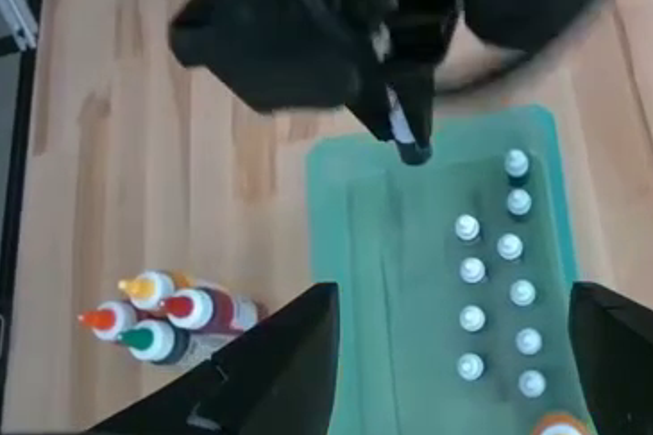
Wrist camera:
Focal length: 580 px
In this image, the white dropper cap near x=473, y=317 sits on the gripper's right.
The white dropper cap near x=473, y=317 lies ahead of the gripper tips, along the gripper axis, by 26 centimeters.
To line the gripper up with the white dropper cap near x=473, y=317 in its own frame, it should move 3 centimeters to the right and 16 centimeters down.
